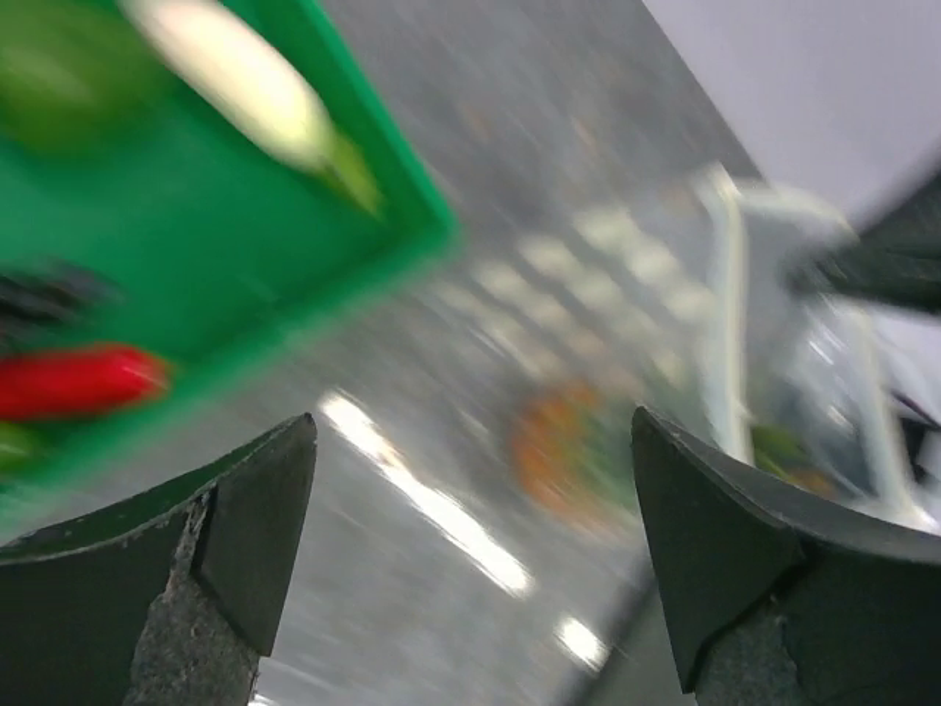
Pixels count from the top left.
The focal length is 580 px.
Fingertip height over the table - 257 mm.
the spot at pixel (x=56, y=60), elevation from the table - 66 mm.
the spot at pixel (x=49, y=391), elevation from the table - 38 mm.
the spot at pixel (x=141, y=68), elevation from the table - 41 mm.
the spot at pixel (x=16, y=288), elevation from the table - 24 mm.
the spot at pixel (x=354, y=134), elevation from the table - 43 mm.
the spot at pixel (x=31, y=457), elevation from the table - 45 mm.
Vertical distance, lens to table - 391 mm.
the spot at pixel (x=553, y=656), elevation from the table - 0 mm.
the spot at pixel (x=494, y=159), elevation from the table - 0 mm.
